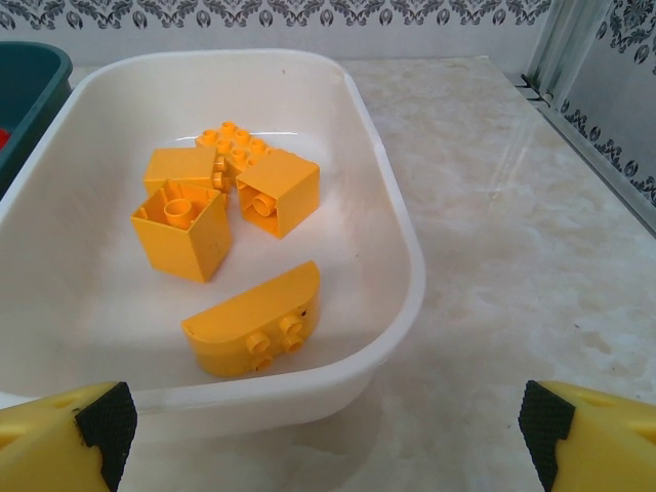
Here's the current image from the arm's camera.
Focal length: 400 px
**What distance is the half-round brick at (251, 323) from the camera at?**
Somewhere near 164mm.

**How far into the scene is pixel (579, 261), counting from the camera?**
The camera is 239mm from pixel (579, 261).

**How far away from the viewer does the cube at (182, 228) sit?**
About 196mm.

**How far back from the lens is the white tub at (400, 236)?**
159mm from the camera.

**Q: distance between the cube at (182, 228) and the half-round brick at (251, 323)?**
They're about 65mm apart.

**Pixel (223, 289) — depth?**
213mm from the camera.

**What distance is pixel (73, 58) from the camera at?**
About 398mm from the camera.

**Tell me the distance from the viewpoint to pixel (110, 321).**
Pixel (110, 321) sits about 197mm away.

